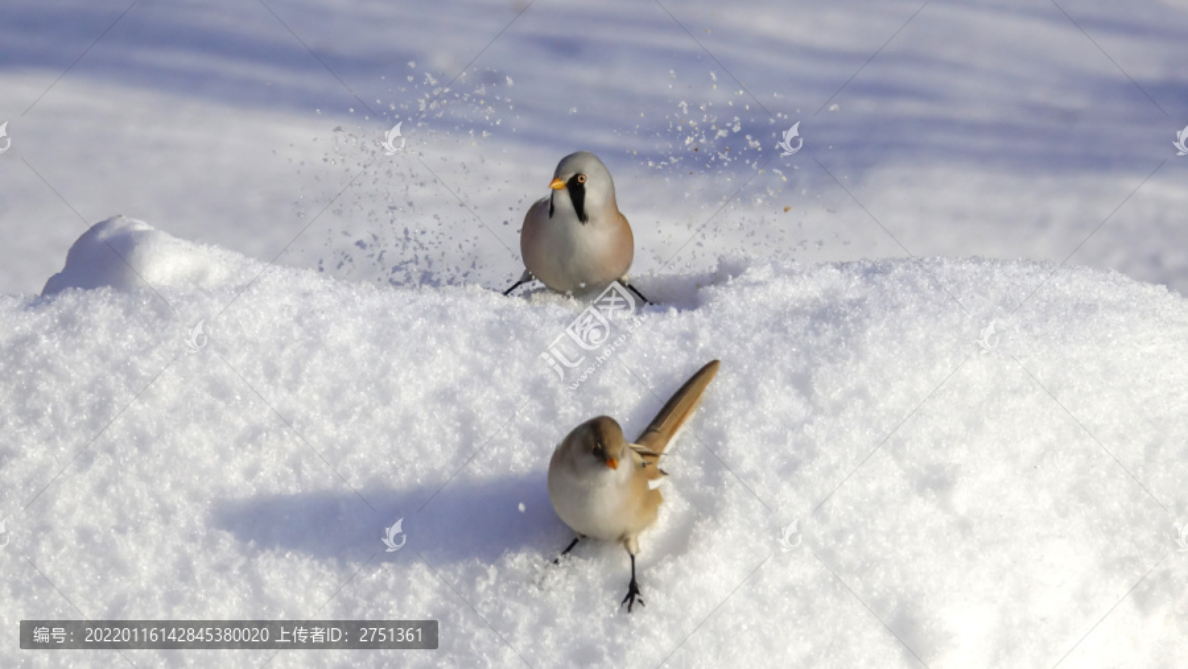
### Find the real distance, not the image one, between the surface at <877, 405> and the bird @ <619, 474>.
Approximately 17.2 centimetres.

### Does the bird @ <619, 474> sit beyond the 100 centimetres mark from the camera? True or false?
false

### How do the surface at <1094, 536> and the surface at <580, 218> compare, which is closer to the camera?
Should be the surface at <1094, 536>.

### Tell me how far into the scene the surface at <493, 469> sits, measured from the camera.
It's about 83.2 centimetres away.

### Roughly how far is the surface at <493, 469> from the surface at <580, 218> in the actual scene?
It's about 22.1 centimetres.

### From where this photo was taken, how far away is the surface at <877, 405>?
Roughly 84.1 centimetres.

